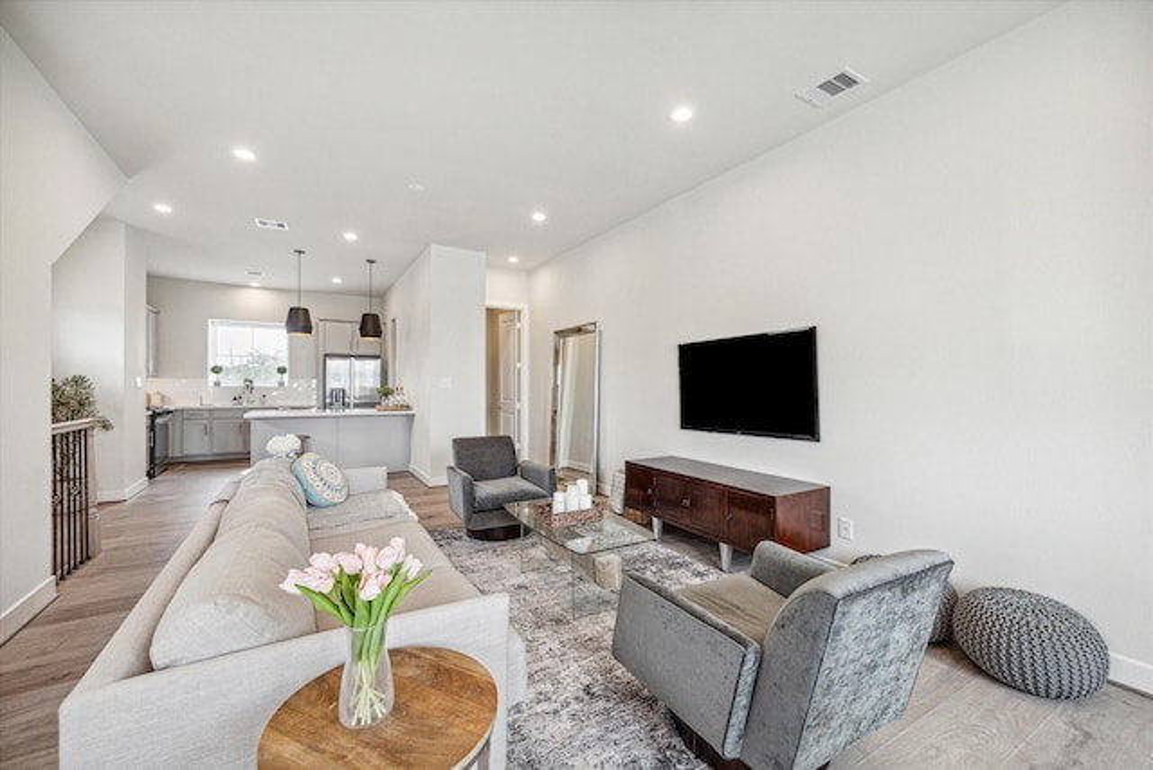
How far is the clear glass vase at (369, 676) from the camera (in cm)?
102.1
